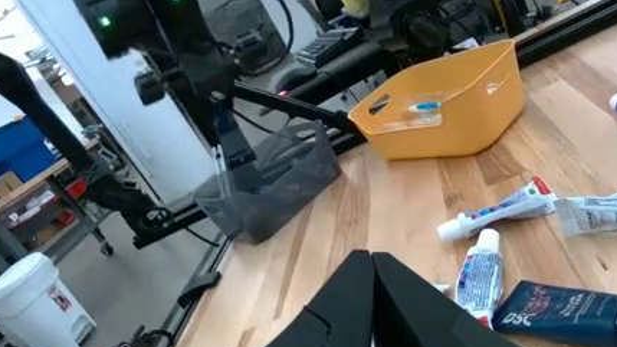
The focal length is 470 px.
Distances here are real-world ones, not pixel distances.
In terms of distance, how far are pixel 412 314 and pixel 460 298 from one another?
270 millimetres

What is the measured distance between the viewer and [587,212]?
1.072ft

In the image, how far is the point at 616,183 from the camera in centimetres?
35.7

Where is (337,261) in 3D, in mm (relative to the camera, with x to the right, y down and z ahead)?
(31, 93, 489)

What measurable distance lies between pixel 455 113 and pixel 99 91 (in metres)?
3.609

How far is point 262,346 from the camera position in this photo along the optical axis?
429mm

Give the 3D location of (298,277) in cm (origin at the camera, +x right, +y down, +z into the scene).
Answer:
(-1.1, 11.2, 50.3)

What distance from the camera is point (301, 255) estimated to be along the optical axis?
0.543 meters

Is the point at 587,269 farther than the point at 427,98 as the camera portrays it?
No

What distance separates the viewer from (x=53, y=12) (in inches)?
129.47

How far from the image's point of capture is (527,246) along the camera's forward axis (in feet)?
1.145

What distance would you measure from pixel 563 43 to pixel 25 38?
4.242 meters

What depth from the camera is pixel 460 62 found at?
2.013 feet

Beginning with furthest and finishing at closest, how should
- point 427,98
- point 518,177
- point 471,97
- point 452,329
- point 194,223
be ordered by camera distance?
point 194,223
point 427,98
point 471,97
point 518,177
point 452,329

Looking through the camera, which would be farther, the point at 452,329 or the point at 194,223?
the point at 194,223

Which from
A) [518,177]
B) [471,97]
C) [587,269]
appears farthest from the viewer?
[471,97]

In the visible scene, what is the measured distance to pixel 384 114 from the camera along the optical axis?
0.678 m

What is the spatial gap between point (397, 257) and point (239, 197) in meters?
0.264

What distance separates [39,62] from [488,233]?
14.193 feet

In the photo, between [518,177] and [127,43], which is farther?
[127,43]

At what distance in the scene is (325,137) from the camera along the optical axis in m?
0.692

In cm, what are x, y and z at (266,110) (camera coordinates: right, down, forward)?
(-7.2, -11.0, 82.2)

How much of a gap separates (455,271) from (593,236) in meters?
0.104
